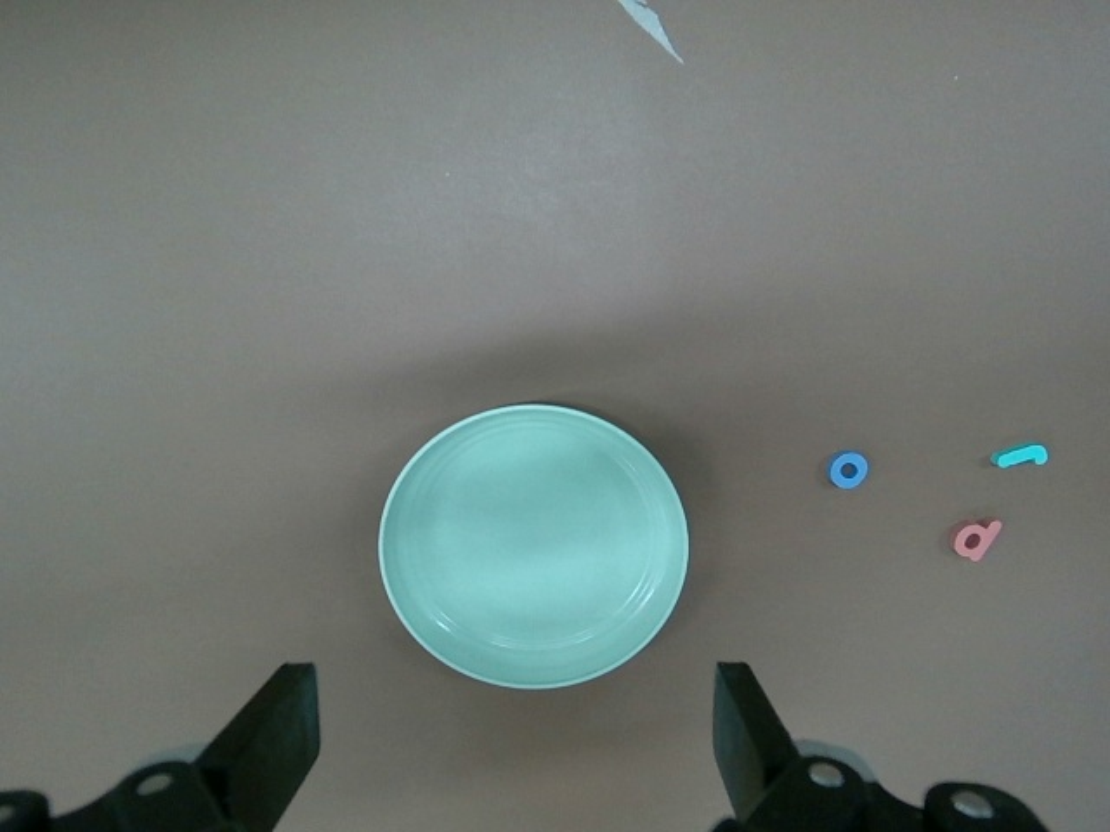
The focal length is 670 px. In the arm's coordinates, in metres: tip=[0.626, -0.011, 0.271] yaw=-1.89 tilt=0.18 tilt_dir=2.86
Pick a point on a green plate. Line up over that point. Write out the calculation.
Green plate: pixel (533, 545)
Spot straight below the gripper: (539, 412)
Error right in the image: about -0.008 m
Error up in the image: about -0.095 m
Image right, in the arm's axes = (cos(yaw), sin(yaw)) = (cos(-1.89), sin(-1.89)) = (-0.314, -0.949)
Image up, in the arm's axes = (-sin(yaw), cos(yaw)) = (0.949, -0.314)
Move = error right * image right + error up * image up = -0.008 * (-0.314, -0.949) + (-0.095) * (0.949, -0.314) = (-0.088, 0.037) m
Target = tip + move = (0.626, -0.011) + (-0.088, 0.037) = (0.538, 0.026) m
Distance to move = sqrt((-0.088)^2 + 0.037^2) = 0.095 m
Lined up already (within 0.02 m)? 0.095 >= 0.02, so no
